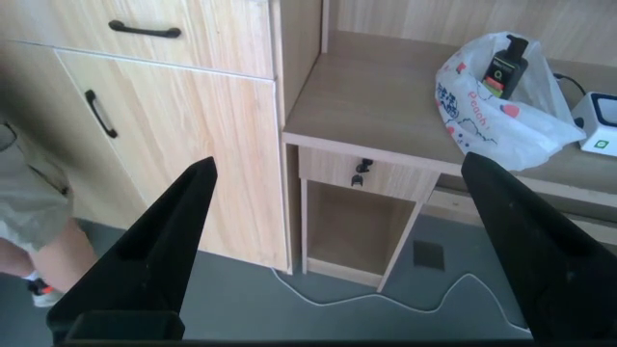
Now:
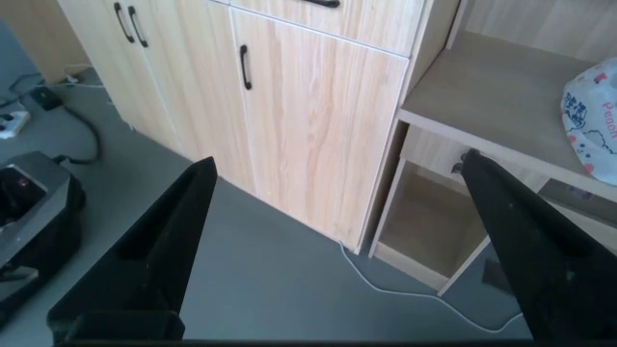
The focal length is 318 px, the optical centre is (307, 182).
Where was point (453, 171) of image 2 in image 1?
[353, 182]
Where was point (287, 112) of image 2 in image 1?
[167, 153]
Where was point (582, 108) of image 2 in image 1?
[453, 98]
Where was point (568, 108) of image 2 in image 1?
[442, 99]
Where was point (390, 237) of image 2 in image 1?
[319, 250]
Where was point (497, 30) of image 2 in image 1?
[368, 25]
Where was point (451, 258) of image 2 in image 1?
[381, 257]
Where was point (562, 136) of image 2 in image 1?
[442, 128]
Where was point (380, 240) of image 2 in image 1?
[309, 256]
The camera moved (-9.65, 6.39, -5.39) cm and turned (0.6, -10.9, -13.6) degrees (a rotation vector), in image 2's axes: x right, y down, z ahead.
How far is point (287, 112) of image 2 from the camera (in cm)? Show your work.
In image 1: (167, 153)
Lens distortion: small
Corrected for the turn = (167, 153) rotated by (-0.6, 10.9, 13.6) degrees = (243, 135)
Shift in x = 243 − 287 = -44 px
Pixels from centre = 243 − 307 = -64 px
Depth = (focal length × move right − pixels from centre × move ahead) ÷ shift = (318 × (-9.65) − (-64) × (-5.39)) ÷ (-44) = (-3068.7 − 344.96) ÷ (-44) = -3413.66 ÷ (-44) = 77.6 cm
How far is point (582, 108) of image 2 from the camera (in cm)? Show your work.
In image 1: (453, 98)
Lens distortion: small
Corrected for the turn = (453, 98) rotated by (-0.6, 10.9, 13.6) degrees = (552, 140)
Shift in y = 140 − 108 = 32 px
Pixels from centre = 140 − 182 = -42 px
Depth = (focal length × move down − pixels from centre × move ahead) ÷ shift = (318 × 6.39 − (-42) × (-5.39)) ÷ 32 = (2032.02 − 226.38) ÷ 32 = 1805.64 ÷ 32 = 56.4 cm
